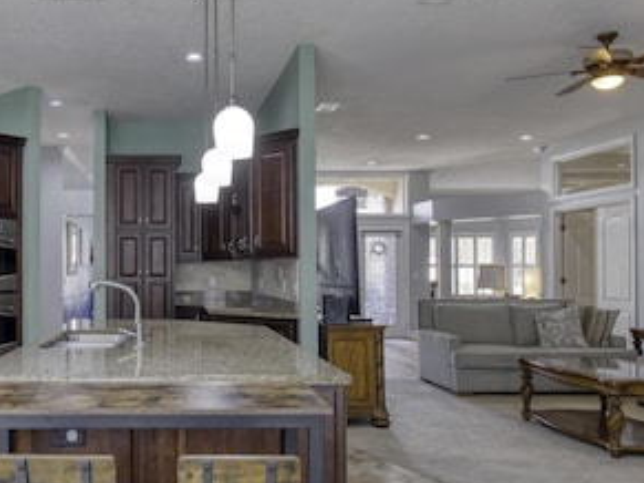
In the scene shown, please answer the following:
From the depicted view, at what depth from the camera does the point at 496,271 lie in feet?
37.5

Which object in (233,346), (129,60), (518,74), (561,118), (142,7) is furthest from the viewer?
(561,118)

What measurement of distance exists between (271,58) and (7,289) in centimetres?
299

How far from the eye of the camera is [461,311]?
735cm

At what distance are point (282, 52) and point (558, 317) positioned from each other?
4.12 m

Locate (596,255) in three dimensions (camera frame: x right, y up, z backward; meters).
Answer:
(3.21, -0.20, -8.80)

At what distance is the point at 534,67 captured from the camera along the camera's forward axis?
5844 millimetres

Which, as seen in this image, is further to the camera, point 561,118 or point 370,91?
point 561,118

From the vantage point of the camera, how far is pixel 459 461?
446 cm

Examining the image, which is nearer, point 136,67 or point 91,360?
point 91,360

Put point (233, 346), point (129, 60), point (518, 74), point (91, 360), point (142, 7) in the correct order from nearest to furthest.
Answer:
1. point (91, 360)
2. point (233, 346)
3. point (142, 7)
4. point (129, 60)
5. point (518, 74)

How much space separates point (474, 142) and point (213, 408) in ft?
26.1

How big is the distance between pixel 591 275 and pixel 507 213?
65.3 inches

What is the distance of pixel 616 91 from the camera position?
684 centimetres

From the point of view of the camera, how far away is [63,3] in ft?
12.2

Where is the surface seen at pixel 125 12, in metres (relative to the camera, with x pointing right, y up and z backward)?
(-1.27, 1.47, -3.93)

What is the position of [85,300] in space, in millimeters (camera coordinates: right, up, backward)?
(-4303, -1067, -10825)

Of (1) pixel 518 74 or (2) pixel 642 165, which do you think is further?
(2) pixel 642 165

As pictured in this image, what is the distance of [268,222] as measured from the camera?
521 centimetres

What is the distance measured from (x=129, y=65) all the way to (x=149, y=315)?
2.72 meters

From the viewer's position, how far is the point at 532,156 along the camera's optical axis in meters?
10.7

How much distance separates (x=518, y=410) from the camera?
619 centimetres

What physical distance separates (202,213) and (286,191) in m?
1.97
